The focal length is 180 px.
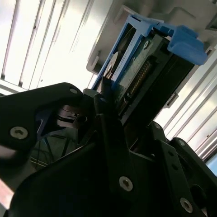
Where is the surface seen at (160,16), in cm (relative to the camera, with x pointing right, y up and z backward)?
(9.6, 17.0, -32.7)

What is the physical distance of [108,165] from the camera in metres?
0.07

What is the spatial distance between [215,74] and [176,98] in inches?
4.00

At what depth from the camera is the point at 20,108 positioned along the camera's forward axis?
7.9 centimetres

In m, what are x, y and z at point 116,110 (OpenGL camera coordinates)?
(0.005, -0.001, -0.118)

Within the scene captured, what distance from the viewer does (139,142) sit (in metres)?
0.12

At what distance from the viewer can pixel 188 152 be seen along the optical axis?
11.1 cm

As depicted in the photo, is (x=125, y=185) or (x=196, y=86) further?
(x=196, y=86)

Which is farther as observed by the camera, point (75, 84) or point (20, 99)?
point (75, 84)

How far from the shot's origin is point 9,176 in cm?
6.2

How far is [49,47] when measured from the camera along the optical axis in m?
0.37

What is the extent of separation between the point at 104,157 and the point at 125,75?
0.253ft

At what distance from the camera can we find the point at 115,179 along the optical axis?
64 mm

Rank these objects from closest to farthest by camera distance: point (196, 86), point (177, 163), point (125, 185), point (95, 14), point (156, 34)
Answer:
point (125, 185), point (177, 163), point (156, 34), point (95, 14), point (196, 86)

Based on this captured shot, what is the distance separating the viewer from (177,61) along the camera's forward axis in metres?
0.10

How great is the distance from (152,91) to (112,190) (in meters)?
0.07
